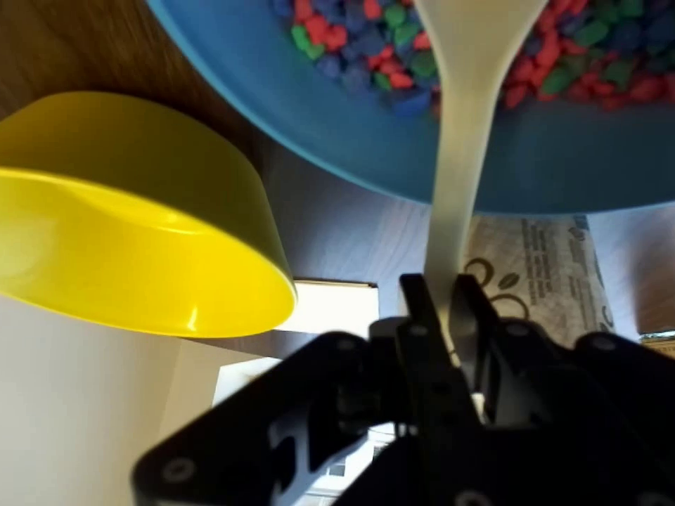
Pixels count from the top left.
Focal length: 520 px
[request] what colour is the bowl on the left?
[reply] It's yellow.
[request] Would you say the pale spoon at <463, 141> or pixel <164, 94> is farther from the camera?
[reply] pixel <164, 94>
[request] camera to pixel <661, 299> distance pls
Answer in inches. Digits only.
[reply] 14
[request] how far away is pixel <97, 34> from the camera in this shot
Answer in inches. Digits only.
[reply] 8
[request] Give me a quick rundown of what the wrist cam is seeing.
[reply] A black gripper is holding a pale spoon over a blue container of red, green and blue pebble-like pieces. A second, empty-looking bowl is tilted in view on the left. A printed paper packet lies on the wooden surface beneath the spoon handle.
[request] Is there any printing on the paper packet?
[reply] Yes, it has brown printed text and shapes on it.
